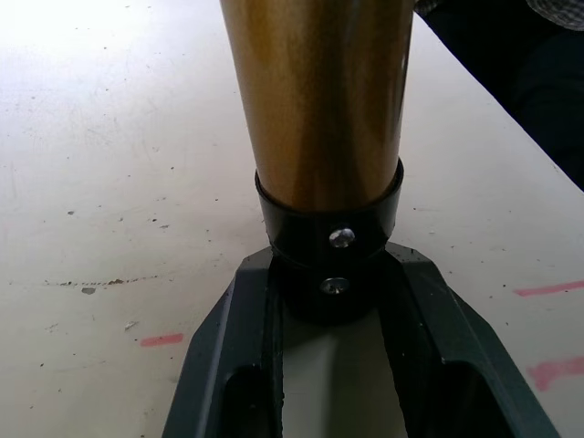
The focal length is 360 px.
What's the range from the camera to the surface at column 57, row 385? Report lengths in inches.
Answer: 3.5
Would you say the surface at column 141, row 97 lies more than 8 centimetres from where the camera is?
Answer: Yep
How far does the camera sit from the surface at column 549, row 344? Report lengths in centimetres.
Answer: 8.7
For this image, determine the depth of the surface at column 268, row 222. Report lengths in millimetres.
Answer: 77
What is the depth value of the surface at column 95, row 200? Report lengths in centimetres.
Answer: 13.3
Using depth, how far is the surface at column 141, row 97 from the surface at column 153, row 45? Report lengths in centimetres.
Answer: 6.5
